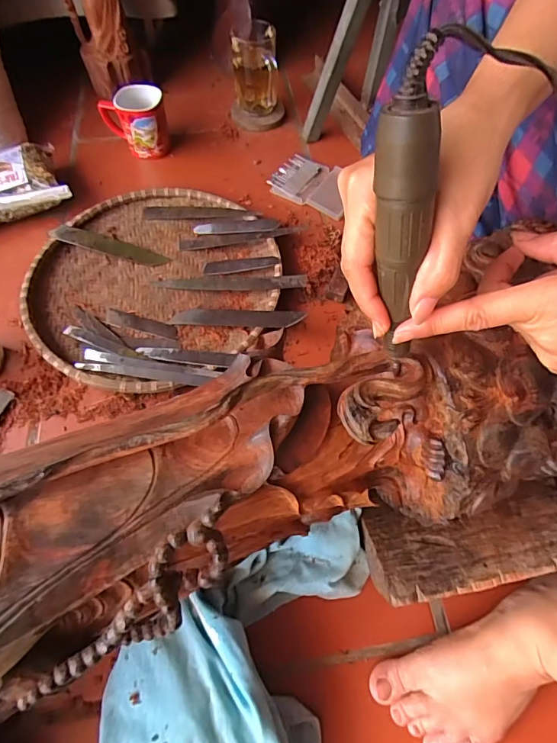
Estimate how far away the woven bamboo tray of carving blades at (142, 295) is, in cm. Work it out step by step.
Endpoints: (19, 292), (280, 292)
True size ~ 36.2 cm
Apparent size = 280 - 19 = 261 px
Focal length ~ 430 px
Distance = focal length * true size / apparent size = 430 * 36.2 / 261 = 59.6 cm
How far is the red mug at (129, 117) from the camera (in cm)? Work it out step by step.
Endpoints: (139, 83), (139, 159)
True size ~ 12.9 cm
Apparent size = 159 - 83 = 76 px
Distance = focal length * true size / apparent size = 430 * 12.9 / 76 = 73.0 cm
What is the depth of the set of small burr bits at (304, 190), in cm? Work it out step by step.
Endpoints: (268, 181), (342, 212)
True size ~ 13.4 cm
Apparent size = sqrt((342 - 268)**2 + (212 - 181)**2) = 80 px
Distance = focal length * true size / apparent size = 430 * 13.4 / 80 = 72.0 cm
